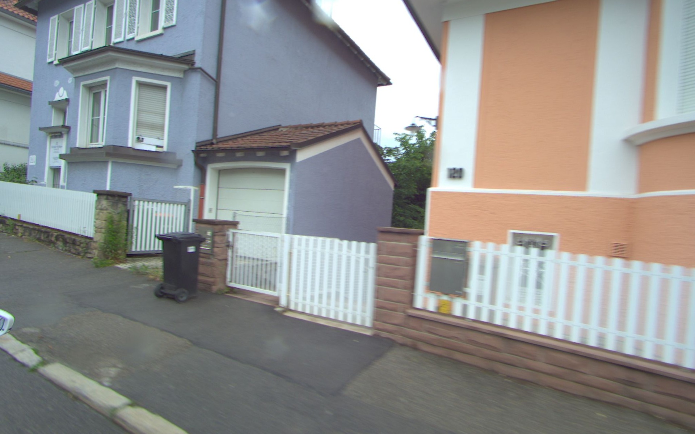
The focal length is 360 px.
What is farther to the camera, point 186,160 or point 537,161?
point 186,160

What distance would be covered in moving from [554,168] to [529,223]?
0.82 metres

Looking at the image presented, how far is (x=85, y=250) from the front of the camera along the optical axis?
7.28 metres

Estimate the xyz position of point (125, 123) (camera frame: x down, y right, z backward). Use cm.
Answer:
(-242, -546, -871)

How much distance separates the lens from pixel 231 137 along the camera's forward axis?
962 cm

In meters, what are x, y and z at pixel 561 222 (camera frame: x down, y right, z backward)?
(-0.06, 2.99, -5.03)

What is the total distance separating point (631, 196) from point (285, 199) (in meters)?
5.98

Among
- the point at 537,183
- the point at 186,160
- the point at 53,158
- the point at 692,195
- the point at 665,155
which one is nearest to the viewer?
the point at 692,195

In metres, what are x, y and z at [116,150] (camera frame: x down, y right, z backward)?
(-1.78, -5.65, -8.66)

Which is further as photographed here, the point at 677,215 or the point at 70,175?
the point at 70,175

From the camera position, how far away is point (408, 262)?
4029 millimetres

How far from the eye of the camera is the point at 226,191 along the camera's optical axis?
8.98 metres

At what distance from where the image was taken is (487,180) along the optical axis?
5572mm

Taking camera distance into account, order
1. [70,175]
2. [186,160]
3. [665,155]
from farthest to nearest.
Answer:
[70,175], [186,160], [665,155]

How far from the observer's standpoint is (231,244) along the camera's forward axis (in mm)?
5600

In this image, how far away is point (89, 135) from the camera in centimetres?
961

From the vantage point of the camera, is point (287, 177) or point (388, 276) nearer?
point (388, 276)

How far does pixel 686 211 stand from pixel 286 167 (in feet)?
21.0

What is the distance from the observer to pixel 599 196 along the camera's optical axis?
483cm

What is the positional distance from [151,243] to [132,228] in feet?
1.65

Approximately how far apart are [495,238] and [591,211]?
127cm

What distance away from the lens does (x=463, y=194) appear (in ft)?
18.6

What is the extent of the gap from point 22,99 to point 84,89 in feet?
39.4
